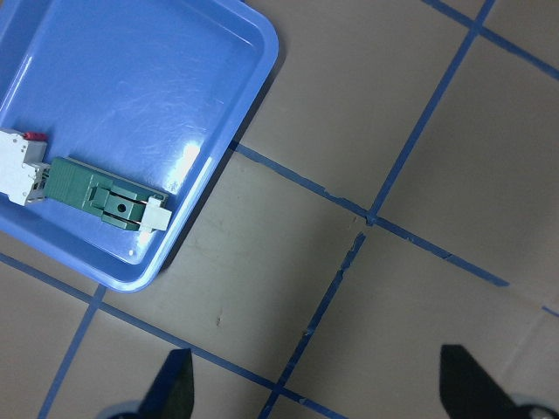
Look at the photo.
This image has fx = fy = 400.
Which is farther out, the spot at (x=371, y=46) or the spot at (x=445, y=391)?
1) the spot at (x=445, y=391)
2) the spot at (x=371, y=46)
2
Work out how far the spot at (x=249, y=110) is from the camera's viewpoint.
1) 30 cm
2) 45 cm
2
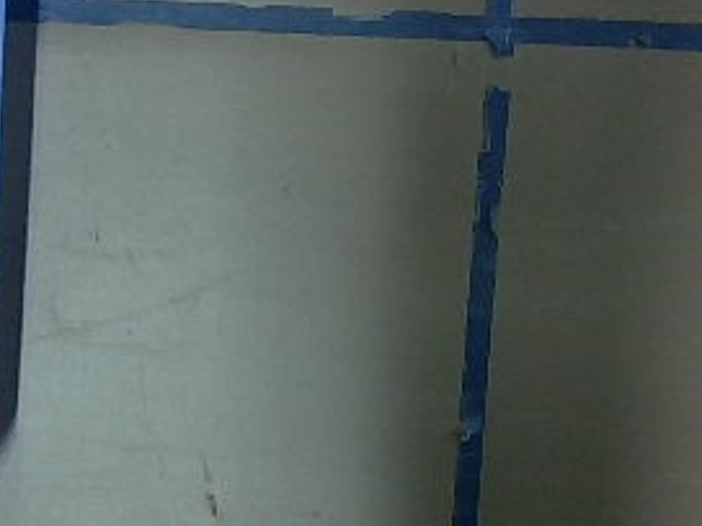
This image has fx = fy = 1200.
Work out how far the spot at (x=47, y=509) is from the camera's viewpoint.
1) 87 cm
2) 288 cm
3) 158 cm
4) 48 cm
4
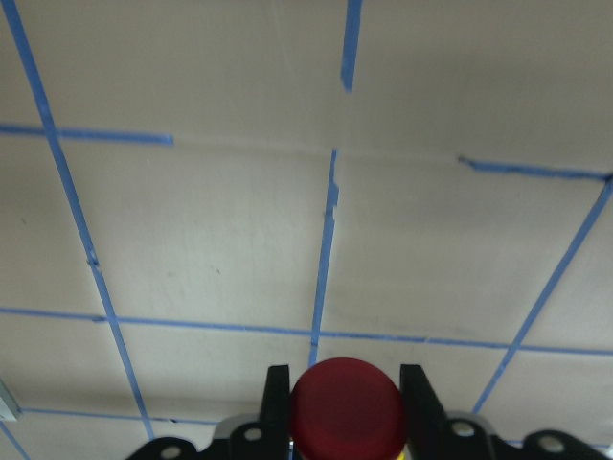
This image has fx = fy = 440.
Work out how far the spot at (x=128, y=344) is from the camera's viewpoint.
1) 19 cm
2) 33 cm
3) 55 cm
3
